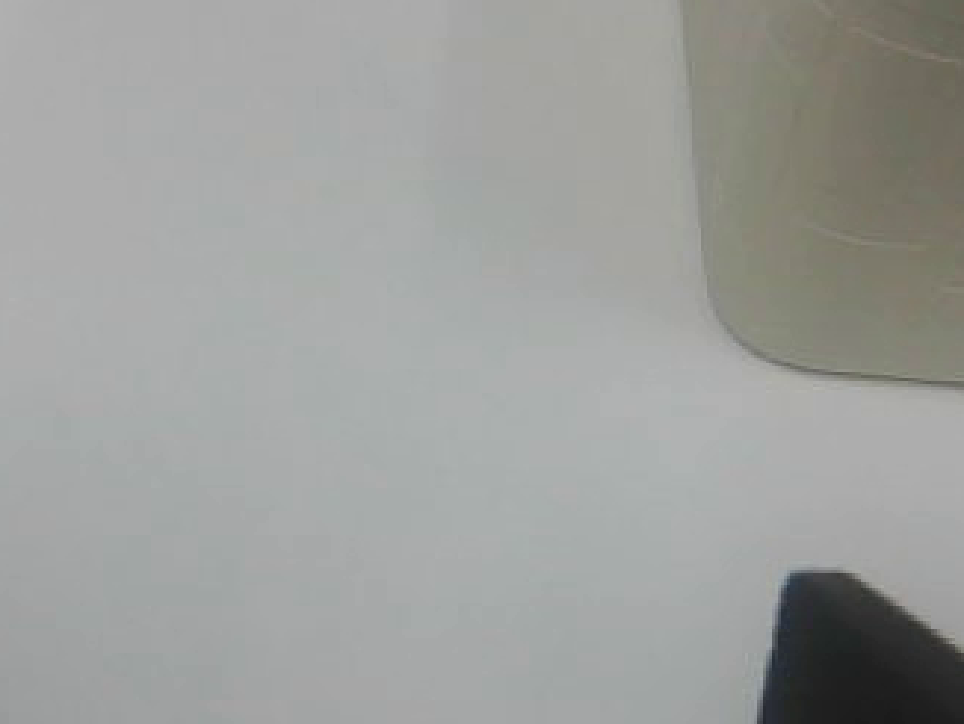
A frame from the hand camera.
(1) Would a 60 centimetres advance of the TCP along its approach vector fall short of the beige basket at [962, 140]? Write 1 for yes and 0 for no.
Solution: 0
(2) In which direction and by how much should the end effector translate sideways to align with the beige basket at [962, 140]? Say it as you would aloud.
Solution: right by sixteen centimetres
